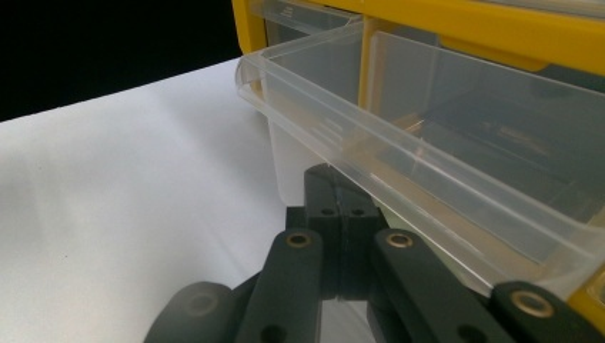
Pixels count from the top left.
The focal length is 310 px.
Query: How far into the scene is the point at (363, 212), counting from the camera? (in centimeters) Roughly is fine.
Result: Approximately 8 centimeters.
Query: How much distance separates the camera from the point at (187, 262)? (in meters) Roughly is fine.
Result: About 0.17 meters.
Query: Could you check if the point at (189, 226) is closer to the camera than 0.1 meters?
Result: Nope.
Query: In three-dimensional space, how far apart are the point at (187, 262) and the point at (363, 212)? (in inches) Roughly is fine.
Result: Close to 5 inches.
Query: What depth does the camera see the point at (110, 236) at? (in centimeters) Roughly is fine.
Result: 19 centimeters.
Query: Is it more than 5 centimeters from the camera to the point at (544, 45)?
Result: Yep.
